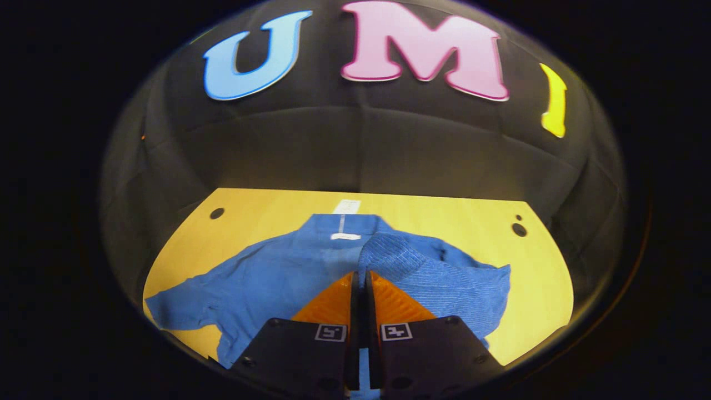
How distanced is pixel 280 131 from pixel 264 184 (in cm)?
21.0

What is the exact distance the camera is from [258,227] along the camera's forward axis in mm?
380

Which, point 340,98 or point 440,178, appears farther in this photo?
point 440,178

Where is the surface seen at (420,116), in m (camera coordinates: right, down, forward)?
(0.134, -0.215, 0.324)

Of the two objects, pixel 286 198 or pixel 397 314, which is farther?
pixel 286 198

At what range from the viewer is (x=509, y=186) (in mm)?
411

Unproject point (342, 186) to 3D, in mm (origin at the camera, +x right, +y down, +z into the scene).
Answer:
(-42, -56, 494)

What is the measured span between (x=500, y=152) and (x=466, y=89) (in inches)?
8.25

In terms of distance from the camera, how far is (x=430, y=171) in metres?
0.423

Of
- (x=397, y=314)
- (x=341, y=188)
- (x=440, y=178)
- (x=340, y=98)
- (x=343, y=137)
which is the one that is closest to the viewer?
(x=397, y=314)

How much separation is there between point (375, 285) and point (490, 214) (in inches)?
18.36

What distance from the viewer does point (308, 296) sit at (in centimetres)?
23.6

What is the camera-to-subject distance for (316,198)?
47.9cm

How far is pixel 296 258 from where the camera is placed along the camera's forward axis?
0.992 ft

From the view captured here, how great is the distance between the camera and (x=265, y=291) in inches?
9.40

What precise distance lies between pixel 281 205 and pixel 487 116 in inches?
22.89

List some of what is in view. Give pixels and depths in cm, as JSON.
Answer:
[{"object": "folded sleeve", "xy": [439, 272], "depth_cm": 18.3}, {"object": "blue garment", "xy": [267, 278], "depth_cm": 26.3}]

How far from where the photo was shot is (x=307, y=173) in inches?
18.48
